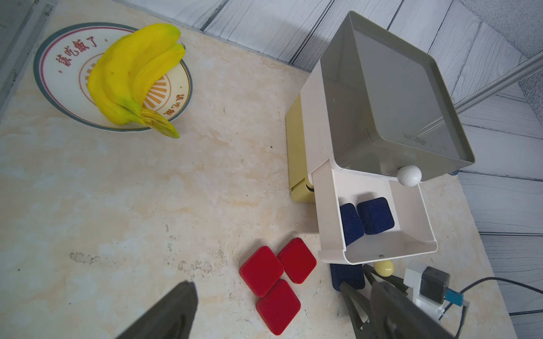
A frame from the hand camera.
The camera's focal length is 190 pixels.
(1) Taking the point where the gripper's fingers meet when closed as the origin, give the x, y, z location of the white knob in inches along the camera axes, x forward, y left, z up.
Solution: [6.2, -6.9, 2.2]
